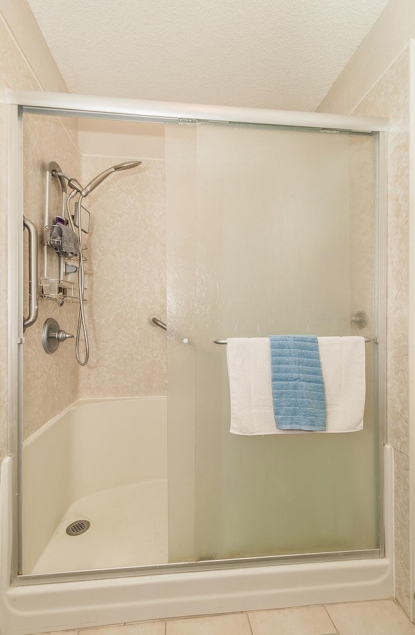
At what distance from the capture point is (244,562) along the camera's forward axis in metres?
1.30

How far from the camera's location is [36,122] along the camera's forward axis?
60.0 inches

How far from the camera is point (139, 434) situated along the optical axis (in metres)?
2.19

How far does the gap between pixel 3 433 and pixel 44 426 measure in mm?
402

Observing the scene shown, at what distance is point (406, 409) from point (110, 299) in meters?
1.72

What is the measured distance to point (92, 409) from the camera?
215cm

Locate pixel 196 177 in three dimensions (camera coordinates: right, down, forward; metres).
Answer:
(-0.04, -0.50, 1.29)

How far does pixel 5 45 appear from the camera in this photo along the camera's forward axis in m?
1.20

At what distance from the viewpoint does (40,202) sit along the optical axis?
1587 mm

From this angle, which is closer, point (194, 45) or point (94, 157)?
point (194, 45)

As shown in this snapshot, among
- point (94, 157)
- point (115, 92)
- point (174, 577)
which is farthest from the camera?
point (94, 157)

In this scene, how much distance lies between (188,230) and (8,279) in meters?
0.64

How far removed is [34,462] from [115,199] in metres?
1.58

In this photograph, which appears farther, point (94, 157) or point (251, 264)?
point (94, 157)

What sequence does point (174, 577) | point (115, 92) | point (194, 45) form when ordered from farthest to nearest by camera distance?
1. point (115, 92)
2. point (194, 45)
3. point (174, 577)

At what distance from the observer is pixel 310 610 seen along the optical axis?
128 cm

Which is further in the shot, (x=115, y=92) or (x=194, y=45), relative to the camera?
(x=115, y=92)

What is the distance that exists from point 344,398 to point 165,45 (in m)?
1.65

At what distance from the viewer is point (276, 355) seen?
1.25 metres

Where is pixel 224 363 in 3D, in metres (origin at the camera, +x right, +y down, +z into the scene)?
(0.06, 0.17, 1.31)

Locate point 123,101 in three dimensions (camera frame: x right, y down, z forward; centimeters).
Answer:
(-29, -75, 125)

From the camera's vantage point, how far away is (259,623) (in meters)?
1.22

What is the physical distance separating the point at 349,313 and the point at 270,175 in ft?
1.96
